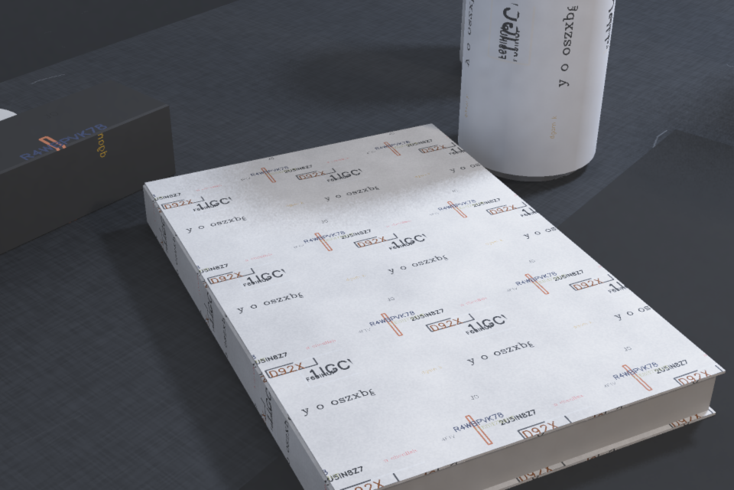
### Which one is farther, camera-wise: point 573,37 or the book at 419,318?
Looks like point 573,37.

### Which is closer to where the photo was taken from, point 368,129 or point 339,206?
Point 339,206, by the look of it.

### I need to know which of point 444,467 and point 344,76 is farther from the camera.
point 344,76

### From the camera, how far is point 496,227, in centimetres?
The depth is 43.8 cm.

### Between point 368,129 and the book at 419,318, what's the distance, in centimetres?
19.4 cm

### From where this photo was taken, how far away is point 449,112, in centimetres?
It's 57.7 cm away.

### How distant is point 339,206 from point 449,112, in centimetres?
They're about 14.7 cm apart.

